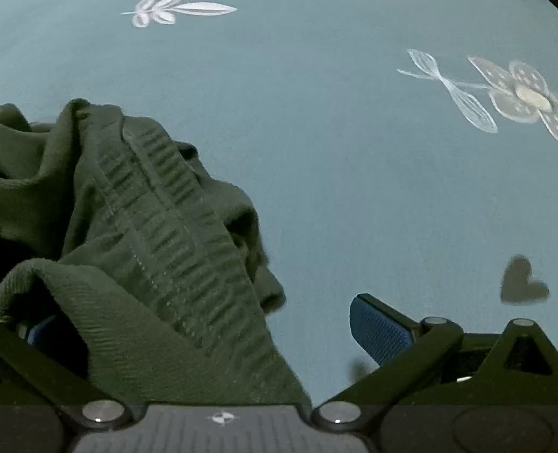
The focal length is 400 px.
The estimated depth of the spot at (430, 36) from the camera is forty centimetres.
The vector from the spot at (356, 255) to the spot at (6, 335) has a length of nineteen centimetres.
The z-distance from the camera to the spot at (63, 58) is thirty-two centimetres.
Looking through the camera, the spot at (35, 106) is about twenty-seven centimetres away.
